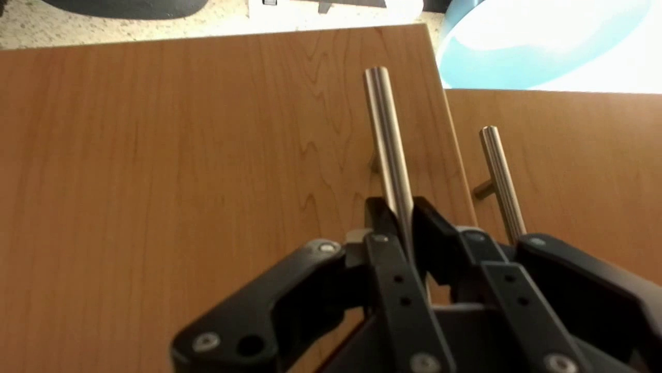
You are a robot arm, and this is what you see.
Point to any adjoining door. Don't guess: give absent if it isn't shown.
column 585, row 181
